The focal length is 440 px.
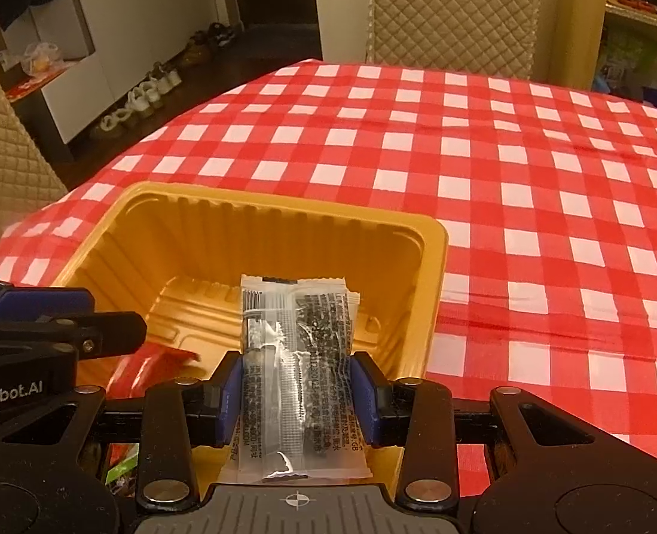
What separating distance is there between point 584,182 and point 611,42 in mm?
1019

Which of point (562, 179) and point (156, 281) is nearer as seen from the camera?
point (156, 281)

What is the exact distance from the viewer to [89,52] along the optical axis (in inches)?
69.84

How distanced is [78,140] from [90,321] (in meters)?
2.201

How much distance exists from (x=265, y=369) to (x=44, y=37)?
93.64 inches

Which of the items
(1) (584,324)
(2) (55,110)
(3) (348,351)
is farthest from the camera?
(2) (55,110)

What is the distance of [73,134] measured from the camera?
183.3cm

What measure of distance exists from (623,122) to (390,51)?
731mm

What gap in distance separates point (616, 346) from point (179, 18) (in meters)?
2.868

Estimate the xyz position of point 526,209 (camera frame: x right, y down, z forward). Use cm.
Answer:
(16.2, -4.6, 33.9)

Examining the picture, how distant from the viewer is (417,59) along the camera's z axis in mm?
1027

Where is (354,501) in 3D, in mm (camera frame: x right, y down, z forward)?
(4, 33, 57)

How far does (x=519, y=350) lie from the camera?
0.838 feet

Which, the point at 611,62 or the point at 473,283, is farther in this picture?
the point at 611,62

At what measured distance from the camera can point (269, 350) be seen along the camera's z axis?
0.139 meters

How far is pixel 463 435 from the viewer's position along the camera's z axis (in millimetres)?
89

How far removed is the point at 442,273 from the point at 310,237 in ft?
0.269

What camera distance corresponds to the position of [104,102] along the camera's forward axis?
6.473 ft

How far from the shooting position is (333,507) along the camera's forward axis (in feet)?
0.183

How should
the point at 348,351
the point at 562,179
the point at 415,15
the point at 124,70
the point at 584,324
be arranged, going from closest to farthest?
1. the point at 348,351
2. the point at 584,324
3. the point at 562,179
4. the point at 415,15
5. the point at 124,70

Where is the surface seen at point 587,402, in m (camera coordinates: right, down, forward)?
(0.156, 0.081, 0.226)

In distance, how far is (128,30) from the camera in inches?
77.82

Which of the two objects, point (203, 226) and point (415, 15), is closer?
point (203, 226)
